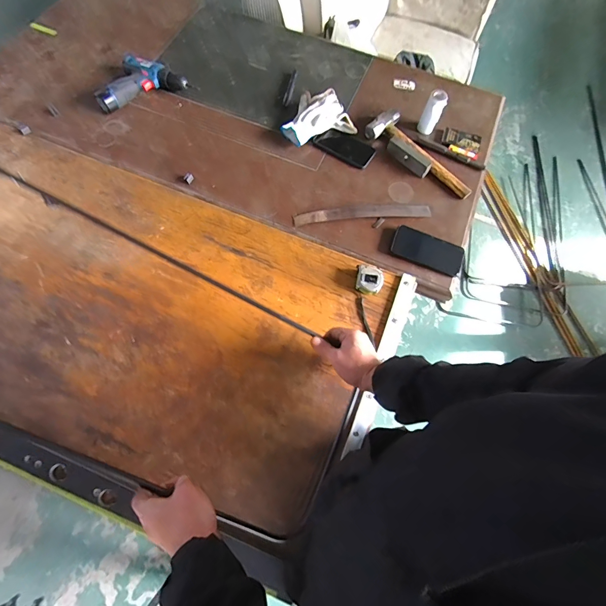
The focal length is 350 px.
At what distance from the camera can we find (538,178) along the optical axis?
1877 mm

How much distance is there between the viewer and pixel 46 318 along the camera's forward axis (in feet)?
2.35

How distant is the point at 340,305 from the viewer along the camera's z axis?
0.76m

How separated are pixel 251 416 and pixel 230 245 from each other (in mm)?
377

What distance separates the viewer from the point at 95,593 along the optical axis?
1.16 metres

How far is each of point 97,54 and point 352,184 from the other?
836 mm

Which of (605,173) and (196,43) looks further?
(605,173)

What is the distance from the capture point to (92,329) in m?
0.71

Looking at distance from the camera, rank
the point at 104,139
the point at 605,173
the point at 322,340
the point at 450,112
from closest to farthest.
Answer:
the point at 322,340 < the point at 104,139 < the point at 450,112 < the point at 605,173

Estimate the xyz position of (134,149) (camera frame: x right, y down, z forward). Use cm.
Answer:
(-42.5, -38.7, 87.5)

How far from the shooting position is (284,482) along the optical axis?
0.62 metres

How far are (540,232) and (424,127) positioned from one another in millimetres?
1176

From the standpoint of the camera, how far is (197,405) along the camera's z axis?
67.3 cm

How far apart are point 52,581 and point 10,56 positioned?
1.65m

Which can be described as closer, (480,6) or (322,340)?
(322,340)

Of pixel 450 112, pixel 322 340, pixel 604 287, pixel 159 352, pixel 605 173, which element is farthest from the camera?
pixel 605 173

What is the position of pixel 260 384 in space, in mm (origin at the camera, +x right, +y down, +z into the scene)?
(-85, 161, 685)

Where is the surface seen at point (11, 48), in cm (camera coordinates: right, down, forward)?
(-84.2, -73.6, 100.4)

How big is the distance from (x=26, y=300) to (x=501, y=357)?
5.384 feet

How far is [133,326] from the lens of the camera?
71.7 centimetres

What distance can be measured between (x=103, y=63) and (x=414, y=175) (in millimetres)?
931

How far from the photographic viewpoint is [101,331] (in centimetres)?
71.2

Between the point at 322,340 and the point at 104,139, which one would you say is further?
the point at 104,139
